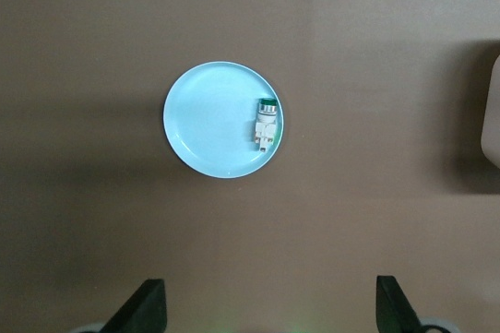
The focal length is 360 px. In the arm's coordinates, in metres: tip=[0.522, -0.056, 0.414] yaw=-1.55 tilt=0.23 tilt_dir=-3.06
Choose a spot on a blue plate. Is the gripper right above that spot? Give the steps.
Blue plate: at (211, 104)
Going straight down, the gripper lands at: (284, 107)
Error right in the image: about -0.113 m
Error up in the image: about 0.008 m
Image right, in the arm's axes = (cos(yaw), sin(yaw)) = (cos(-1.55), sin(-1.55)) = (0.021, -1.000)
Image up, in the arm's axes = (-sin(yaw), cos(yaw)) = (1.000, 0.021)
Move = error right * image right + error up * image up = -0.113 * (0.021, -1.000) + 0.008 * (1.000, 0.021) = (0.006, 0.113) m
Target = tip + move = (0.522, -0.056) + (0.006, 0.113) = (0.528, 0.057) m
Length of the move = sqrt(0.006^2 + 0.113^2) = 0.113 m
Lined up (within 0.02 m)? 0.113 >= 0.02, so no
